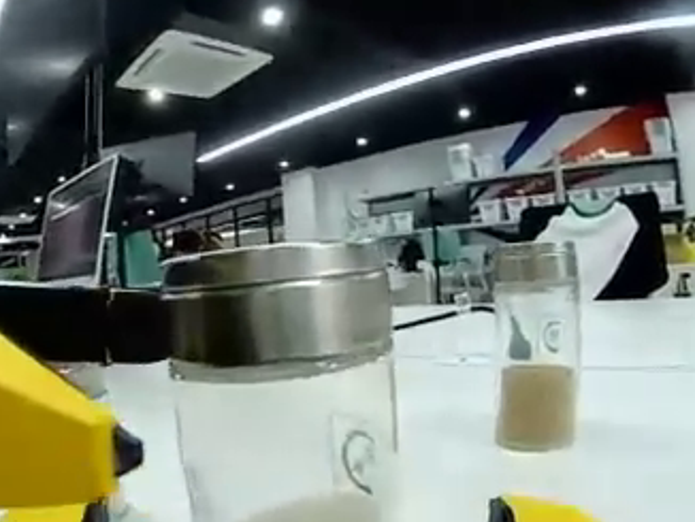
The spot at pixel (442, 20) vs the spot at pixel (416, 131), which is nearer the lens?

The spot at pixel (442, 20).

The spot at pixel (308, 410) vs the spot at pixel (380, 105), which is nearer the lens?

The spot at pixel (308, 410).

The spot at pixel (389, 226) vs the spot at pixel (184, 15), which is nearer the lens?

The spot at pixel (184, 15).

What is the true 3D distance from the spot at pixel (380, 105) to the spot at pixel (389, 226)? A rough figure will do.

1.5 m.

